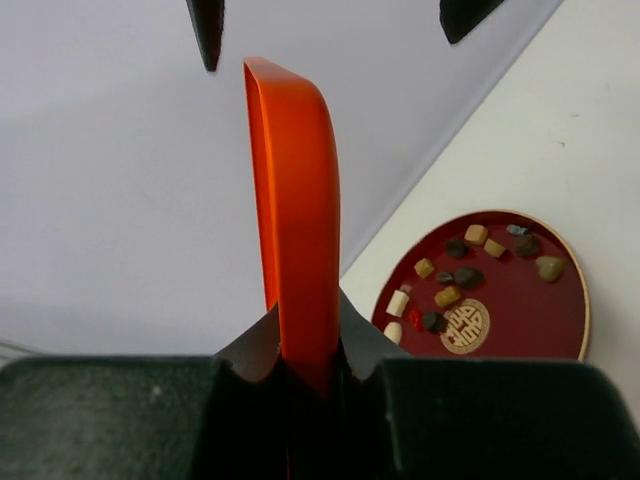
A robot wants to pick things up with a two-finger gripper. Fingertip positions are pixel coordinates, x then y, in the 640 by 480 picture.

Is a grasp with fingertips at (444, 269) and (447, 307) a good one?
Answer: No

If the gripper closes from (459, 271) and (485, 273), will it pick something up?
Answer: Yes

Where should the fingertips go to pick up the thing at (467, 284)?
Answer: [[471, 258], [474, 298]]

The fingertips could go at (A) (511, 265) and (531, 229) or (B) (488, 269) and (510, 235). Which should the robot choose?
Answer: B

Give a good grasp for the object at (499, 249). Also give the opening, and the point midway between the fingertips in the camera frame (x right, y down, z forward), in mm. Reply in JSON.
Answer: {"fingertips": [[490, 264], [507, 240]], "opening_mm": 36, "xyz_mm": [221, 13, 485]}

